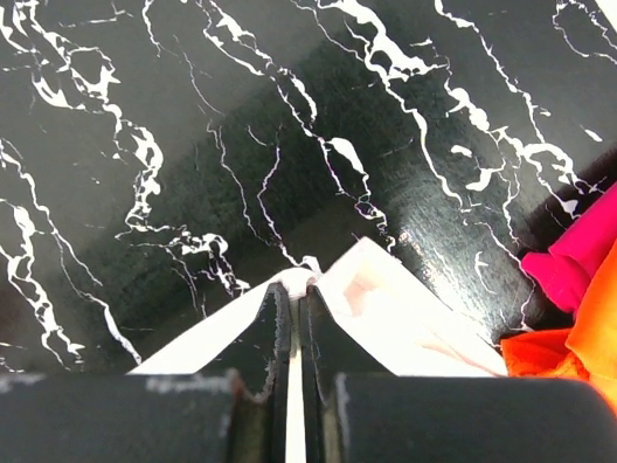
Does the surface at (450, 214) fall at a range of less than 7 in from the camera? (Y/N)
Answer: N.
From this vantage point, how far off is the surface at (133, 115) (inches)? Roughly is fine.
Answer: 11 in.
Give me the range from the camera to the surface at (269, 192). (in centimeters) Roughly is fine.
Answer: 28 cm.
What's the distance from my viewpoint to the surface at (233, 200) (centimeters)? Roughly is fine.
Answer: 28 cm.
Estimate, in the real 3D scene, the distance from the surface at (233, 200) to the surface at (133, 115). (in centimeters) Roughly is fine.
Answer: 8 cm.
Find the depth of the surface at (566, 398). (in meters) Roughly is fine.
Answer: 0.03 m.
